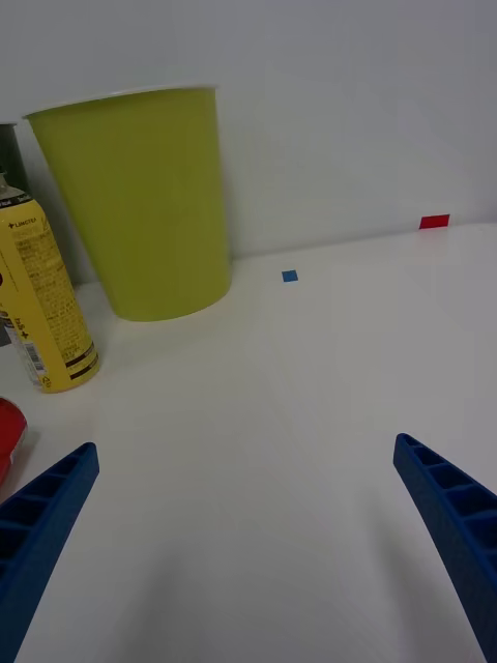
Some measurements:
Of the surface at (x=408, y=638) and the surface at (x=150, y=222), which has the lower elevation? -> surface at (x=408, y=638)
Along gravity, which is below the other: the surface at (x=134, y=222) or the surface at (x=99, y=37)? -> surface at (x=134, y=222)
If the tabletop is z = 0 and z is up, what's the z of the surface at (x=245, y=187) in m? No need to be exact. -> 0.10
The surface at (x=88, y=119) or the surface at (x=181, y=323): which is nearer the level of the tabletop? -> surface at (x=181, y=323)
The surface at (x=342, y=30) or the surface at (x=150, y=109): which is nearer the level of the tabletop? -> surface at (x=150, y=109)
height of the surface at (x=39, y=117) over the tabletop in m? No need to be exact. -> 0.22
